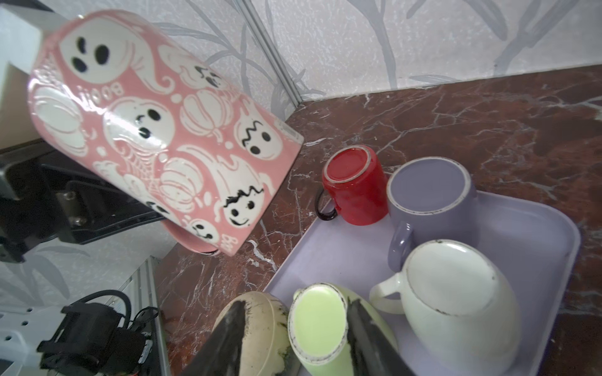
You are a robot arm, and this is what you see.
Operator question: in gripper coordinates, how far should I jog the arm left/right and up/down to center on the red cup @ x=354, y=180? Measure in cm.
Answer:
8.4 centimeters to the right, 2.9 centimeters down
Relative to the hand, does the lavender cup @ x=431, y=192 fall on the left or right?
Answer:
right
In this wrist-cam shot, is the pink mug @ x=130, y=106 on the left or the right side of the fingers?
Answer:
left
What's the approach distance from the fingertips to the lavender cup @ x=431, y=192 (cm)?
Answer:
12.4 centimeters
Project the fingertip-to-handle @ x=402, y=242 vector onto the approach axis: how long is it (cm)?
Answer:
10.9 centimeters
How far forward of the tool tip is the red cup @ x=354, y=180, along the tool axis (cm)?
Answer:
19.3 centimeters
